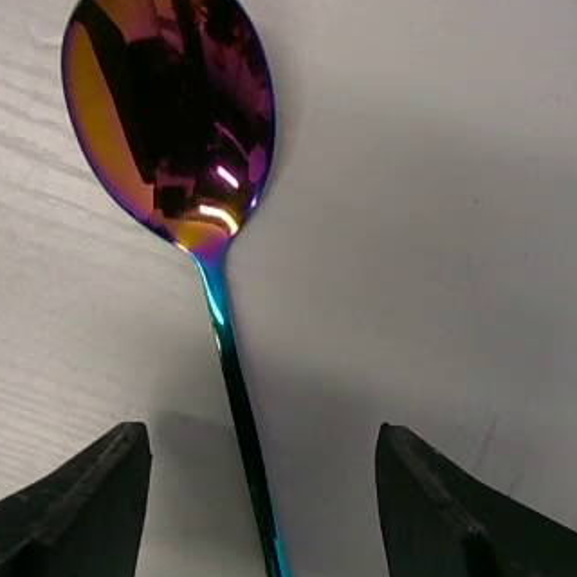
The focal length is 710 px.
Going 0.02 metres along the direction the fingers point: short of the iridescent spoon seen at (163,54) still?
Yes.
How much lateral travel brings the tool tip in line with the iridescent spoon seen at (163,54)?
Left 18 millimetres.
